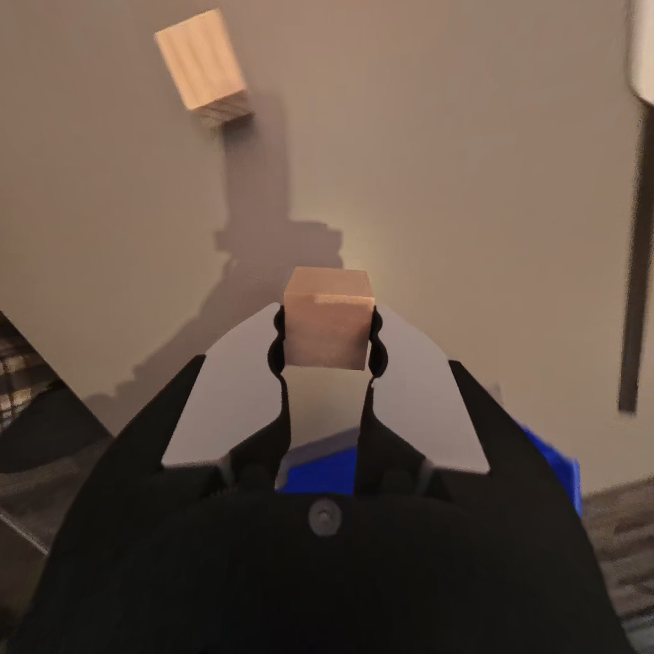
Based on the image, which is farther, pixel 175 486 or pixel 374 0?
pixel 374 0

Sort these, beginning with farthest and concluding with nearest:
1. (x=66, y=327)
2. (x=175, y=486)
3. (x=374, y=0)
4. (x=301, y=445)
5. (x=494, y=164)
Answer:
(x=301, y=445)
(x=66, y=327)
(x=494, y=164)
(x=374, y=0)
(x=175, y=486)

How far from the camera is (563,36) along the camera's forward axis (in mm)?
204

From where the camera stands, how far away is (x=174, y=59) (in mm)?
165

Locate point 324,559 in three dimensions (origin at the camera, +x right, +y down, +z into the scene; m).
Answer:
(0.000, 0.037, 0.044)

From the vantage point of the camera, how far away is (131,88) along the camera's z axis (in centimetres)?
19.7

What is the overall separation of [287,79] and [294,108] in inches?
0.70

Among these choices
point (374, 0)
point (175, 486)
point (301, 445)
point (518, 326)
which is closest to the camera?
point (175, 486)

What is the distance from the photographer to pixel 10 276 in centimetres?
23.8

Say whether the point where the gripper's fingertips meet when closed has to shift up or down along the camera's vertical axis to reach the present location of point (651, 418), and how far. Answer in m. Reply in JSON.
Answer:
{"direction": "down", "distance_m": 0.130}

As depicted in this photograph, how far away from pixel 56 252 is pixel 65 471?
154.4 cm

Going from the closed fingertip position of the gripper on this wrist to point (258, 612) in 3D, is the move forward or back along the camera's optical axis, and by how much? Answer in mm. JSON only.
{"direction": "back", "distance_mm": 105}

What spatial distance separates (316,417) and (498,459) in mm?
273

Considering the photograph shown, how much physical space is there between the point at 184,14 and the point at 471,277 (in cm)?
30.0

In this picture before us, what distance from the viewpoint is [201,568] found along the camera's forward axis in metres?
0.043

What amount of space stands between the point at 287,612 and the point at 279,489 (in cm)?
36.6

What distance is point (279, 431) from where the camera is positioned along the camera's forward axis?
0.234ft

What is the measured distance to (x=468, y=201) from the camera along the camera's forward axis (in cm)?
24.3

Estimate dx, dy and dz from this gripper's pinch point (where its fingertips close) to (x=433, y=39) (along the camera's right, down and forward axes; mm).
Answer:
(77, -199, 55)

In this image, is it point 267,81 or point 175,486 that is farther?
point 267,81

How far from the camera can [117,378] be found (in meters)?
0.282

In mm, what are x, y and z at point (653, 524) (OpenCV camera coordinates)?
(2049, 1239, 1722)

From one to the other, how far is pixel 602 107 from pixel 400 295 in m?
0.216

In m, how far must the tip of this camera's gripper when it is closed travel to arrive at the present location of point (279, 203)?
0.137

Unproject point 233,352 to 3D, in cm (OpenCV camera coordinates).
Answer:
(-3.2, 0.9, 9.4)

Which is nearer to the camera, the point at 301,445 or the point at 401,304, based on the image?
the point at 401,304

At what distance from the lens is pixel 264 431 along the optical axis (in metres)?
0.068
